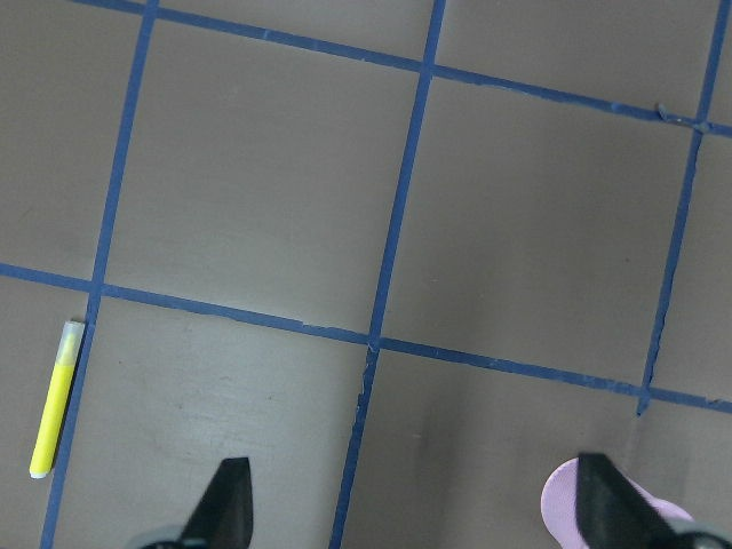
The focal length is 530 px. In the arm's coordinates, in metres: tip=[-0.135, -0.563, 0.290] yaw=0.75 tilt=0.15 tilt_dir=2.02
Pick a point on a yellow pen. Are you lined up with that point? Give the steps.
Yellow pen: at (62, 376)
Going straight down, the gripper lands at: (371, 354)
Error right in the picture ≈ -0.258 m
Error up in the picture ≈ -0.011 m
Picture right, in the arm's axes = (cos(yaw), sin(yaw)) = (cos(0.75), sin(0.75)) = (0.732, 0.682)
Picture up, in the arm's axes = (-sin(yaw), cos(yaw)) = (-0.682, 0.732)
Move = error right · picture right + error up · picture up = -0.258 · (0.732, 0.682) + (-0.011) · (-0.682, 0.732) = (-0.181, -0.184) m
Target = tip + move = (-0.135, -0.563) + (-0.181, -0.184) = (-0.316, -0.747) m
Distance to move = √((-0.181)² + (-0.184)²) = 0.258 m
Lined up (within 0.02 m)? 0.258 ≥ 0.02, so no
